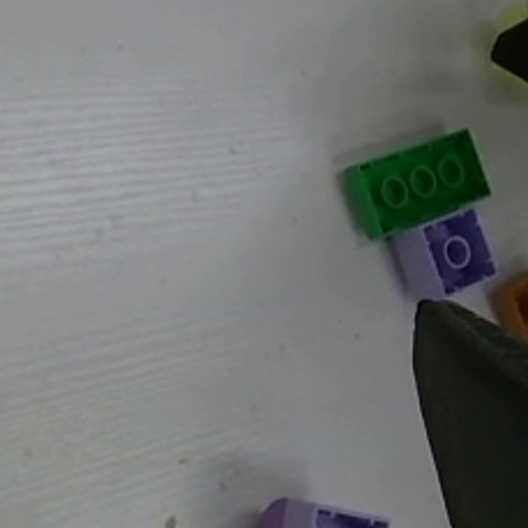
Assess: is the green brick at (406, 187) too wide for a finger spread of 0.6in?
Answer:
yes
To get the green brick at (406, 187) to the horizontal middle of the wrist-camera image, which way does it need to be moved sideways?
Answer:
left
